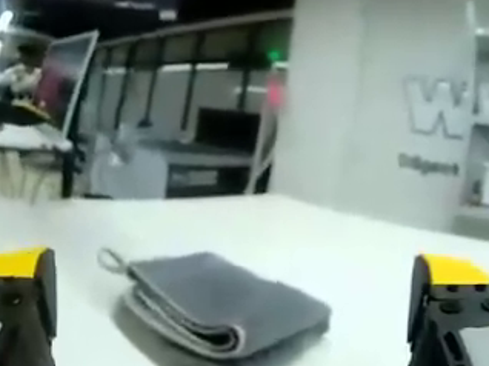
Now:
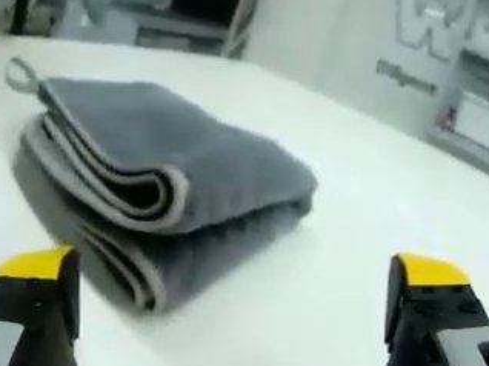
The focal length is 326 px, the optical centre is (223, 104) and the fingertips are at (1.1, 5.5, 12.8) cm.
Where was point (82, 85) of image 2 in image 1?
[157, 263]
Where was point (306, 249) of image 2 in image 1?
[329, 354]
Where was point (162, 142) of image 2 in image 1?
[222, 301]
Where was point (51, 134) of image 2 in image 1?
[145, 302]
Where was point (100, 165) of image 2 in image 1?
[187, 322]
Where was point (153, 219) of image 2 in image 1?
[226, 351]
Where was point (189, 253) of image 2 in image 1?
[249, 365]
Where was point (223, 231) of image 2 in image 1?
[269, 351]
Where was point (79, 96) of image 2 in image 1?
[158, 272]
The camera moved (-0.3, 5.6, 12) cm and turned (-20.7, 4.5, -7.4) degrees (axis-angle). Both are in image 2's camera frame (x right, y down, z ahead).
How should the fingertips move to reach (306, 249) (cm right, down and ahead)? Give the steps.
In image 1: (329, 354)
Lens distortion: too large to triangulate
Estimated depth: about 22.6 cm
Right of the camera: about 6.4 cm
Down from the camera: about 11.1 cm
From the fingertips = (right, down, depth) - fingertips = (6.4, 11.1, 22.6) - (1.1, 5.5, 12.8) = (5.3, 5.6, 9.8) cm
Would closing now pinch that exact spot? no
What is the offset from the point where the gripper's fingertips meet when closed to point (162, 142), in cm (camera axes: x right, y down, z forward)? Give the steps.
In image 1: (222, 301)
Lens distortion: too large to triangulate
Estimated depth: about 20.7 cm
Right of the camera = (x - centre x) * depth / focal length = (162 - 223) * 20.7 / 326 = -3.9 cm
Down from the camera = (y - centre y) * depth / focal length = (142 - 104) * 20.7 / 326 = 2.4 cm
From the fingertips = (right, down, depth) - fingertips = (-3.9, 2.4, 20.7) - (1.1, 5.5, 12.8) = (-5.0, -3.1, 7.9) cm
Would closing now pinch that exact spot? no
